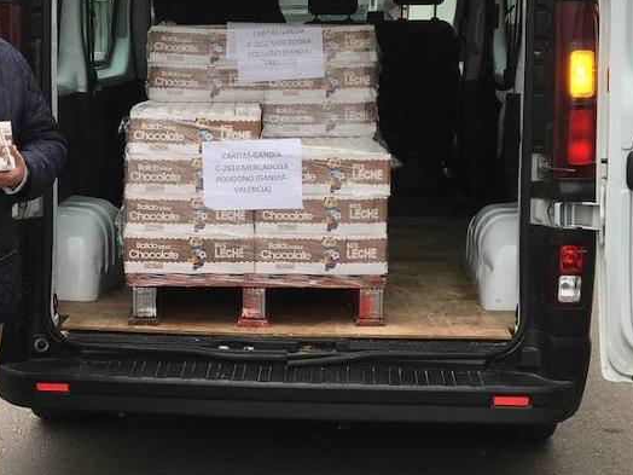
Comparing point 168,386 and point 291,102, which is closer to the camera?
point 168,386

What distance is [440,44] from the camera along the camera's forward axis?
704 cm

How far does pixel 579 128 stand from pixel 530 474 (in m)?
1.50

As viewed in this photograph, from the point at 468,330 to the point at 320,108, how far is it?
3.26 ft

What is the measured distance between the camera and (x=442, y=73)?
708cm

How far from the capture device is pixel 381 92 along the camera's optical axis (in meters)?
7.00

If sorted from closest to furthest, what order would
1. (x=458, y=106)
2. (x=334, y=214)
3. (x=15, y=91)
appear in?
(x=15, y=91)
(x=334, y=214)
(x=458, y=106)

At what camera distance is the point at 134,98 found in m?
6.27

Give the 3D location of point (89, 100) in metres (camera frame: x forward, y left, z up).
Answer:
(5.24, 1.00, 0.61)

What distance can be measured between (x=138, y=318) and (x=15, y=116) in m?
1.04

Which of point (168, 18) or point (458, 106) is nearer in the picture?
point (168, 18)

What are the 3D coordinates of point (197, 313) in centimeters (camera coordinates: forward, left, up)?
(451, 45, -29)

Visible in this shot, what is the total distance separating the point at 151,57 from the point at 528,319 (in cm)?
178

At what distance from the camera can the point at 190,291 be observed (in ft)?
15.7

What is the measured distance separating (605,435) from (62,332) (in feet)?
7.84

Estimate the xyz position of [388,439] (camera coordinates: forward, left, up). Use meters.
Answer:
(4.96, -0.29, -0.83)

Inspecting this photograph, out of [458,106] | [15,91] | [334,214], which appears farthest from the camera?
[458,106]

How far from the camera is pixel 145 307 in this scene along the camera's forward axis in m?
4.33

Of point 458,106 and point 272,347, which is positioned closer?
point 272,347

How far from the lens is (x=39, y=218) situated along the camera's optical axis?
3.94 meters

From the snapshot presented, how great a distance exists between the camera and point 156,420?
509cm

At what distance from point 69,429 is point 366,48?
2009 millimetres

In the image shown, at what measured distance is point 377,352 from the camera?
4.02 m
